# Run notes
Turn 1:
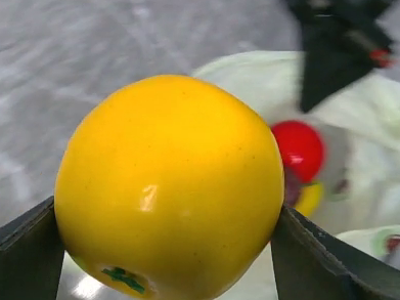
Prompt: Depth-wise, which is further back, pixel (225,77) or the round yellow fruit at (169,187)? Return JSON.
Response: {"result": "pixel (225,77)"}

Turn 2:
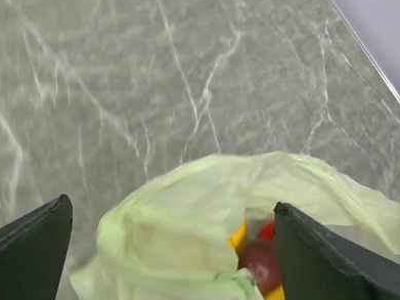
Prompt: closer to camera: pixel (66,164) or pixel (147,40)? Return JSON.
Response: {"result": "pixel (66,164)"}

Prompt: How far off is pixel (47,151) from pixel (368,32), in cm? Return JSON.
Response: {"result_cm": 66.9}

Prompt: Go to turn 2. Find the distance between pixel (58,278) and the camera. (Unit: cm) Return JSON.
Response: {"result_cm": 13.4}

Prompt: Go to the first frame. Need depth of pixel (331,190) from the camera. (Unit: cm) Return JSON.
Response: {"result_cm": 46.0}

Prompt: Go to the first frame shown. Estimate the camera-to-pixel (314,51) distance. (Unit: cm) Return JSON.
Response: {"result_cm": 33.6}

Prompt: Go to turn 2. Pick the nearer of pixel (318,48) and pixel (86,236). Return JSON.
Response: {"result": "pixel (86,236)"}

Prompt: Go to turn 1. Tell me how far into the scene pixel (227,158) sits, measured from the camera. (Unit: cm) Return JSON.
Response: {"result_cm": 11.9}

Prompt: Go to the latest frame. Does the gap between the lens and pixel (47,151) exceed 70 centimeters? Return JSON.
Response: {"result": false}

